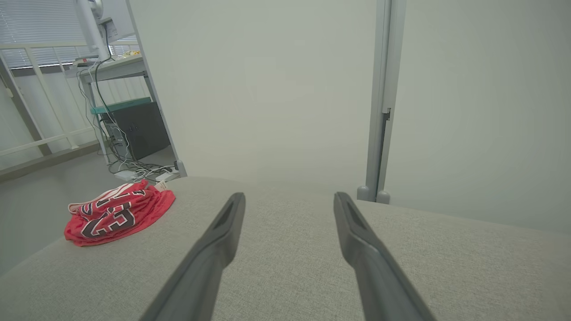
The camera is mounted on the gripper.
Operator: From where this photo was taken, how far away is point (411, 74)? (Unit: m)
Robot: About 0.545 m.
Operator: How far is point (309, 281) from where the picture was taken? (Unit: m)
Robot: About 0.282 m.
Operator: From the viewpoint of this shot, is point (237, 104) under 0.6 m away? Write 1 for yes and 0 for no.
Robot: 0
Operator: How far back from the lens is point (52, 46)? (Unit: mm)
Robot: About 1901 mm.
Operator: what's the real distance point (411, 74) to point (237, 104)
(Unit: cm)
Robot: About 58.8 cm.
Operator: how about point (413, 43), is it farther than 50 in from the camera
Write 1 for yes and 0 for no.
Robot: 0
